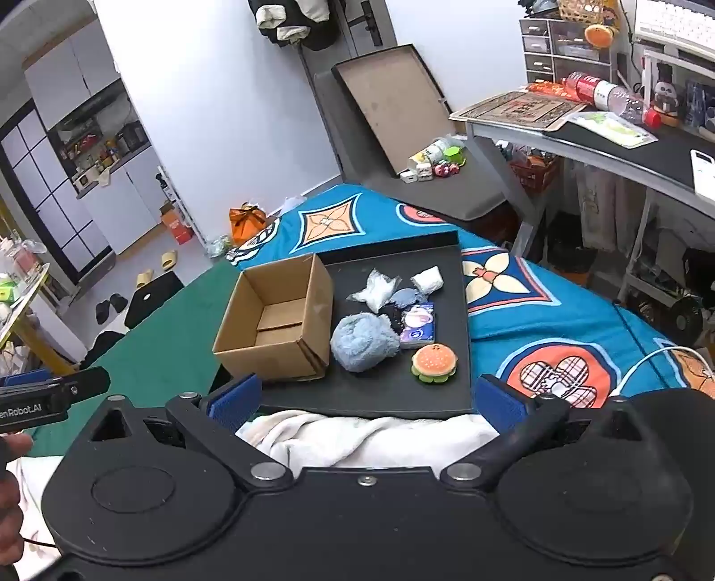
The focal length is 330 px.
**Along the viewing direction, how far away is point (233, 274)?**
around 76.5cm

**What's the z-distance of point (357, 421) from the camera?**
around 39.5cm

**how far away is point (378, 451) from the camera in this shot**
around 35.5cm

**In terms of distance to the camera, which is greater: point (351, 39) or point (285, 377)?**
point (351, 39)

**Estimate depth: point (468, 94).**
around 89.7cm

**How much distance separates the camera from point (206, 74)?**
around 119.6cm

